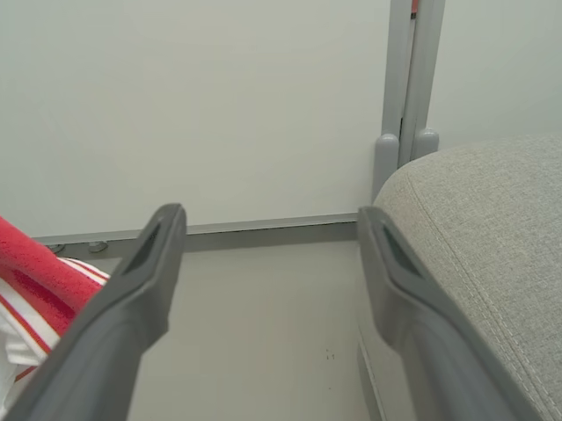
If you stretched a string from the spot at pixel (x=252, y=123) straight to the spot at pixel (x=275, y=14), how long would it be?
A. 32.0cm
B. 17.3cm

B

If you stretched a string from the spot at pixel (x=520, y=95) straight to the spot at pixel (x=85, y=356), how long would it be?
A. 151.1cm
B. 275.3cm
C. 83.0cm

C

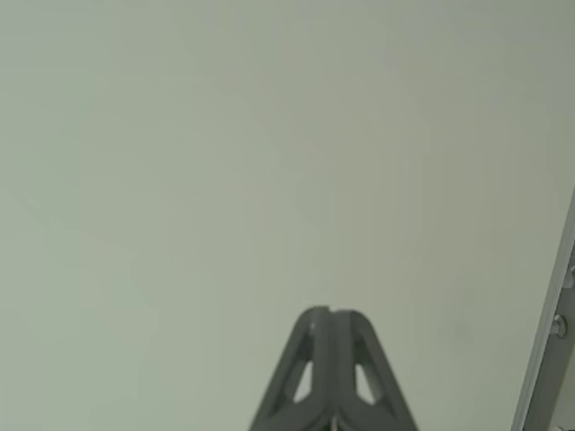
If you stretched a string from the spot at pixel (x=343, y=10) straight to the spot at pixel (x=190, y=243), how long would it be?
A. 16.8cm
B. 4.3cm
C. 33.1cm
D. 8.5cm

C

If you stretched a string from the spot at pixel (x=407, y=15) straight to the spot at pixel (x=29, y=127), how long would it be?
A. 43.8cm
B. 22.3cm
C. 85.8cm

A

